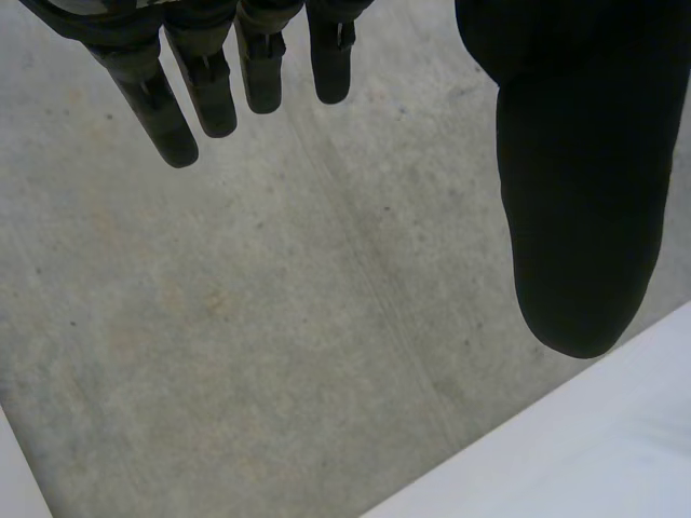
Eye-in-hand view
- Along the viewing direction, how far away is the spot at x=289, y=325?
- Depth: 68.2 centimetres.
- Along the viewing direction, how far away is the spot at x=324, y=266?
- Depth: 70.4 centimetres.
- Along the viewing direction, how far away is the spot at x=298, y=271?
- Depth: 69.4 centimetres.
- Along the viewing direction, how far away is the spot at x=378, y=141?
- Depth: 74.8 centimetres.
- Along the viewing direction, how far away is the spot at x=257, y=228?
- Depth: 68.9 centimetres.
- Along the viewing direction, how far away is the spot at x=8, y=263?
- Depth: 61.4 centimetres.
